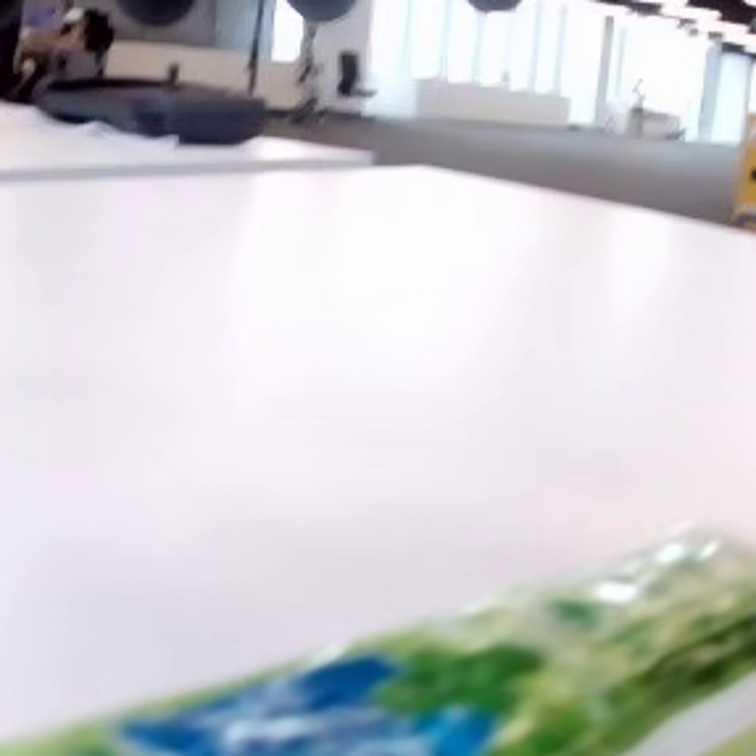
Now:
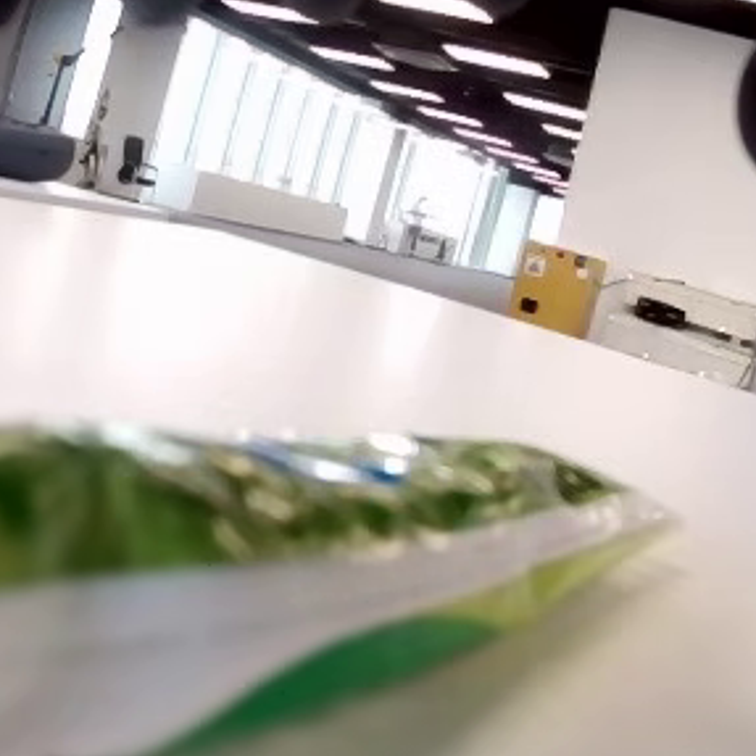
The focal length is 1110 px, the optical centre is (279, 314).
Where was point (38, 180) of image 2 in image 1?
[239, 141]
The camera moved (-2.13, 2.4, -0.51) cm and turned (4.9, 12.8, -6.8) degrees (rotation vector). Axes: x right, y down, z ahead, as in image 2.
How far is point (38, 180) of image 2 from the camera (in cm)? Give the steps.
In image 1: (239, 141)
Lens distortion: small
Corrected for the turn = (239, 141) rotated by (-4.9, -12.8, 6.8) degrees = (2, 215)
Shift in x = 2 − 38 = -36 px
Pixels from centre = 2 − 279 = -277 px
Depth = (focal length × move right − pixels from centre × move ahead) ÷ shift = (1110 × (-2.13) − (-277) × (-0.51)) ÷ (-36) = (-2364.3 − 141.27) ÷ (-36) = -2505.57 ÷ (-36) = 69.6 cm
